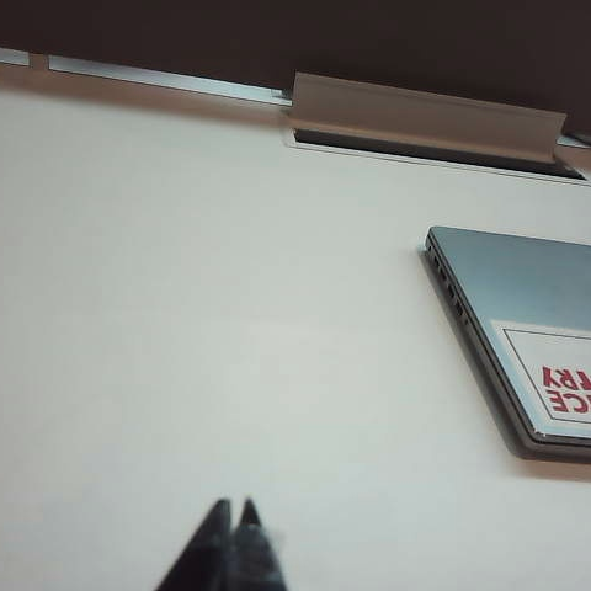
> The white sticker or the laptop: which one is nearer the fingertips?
the white sticker
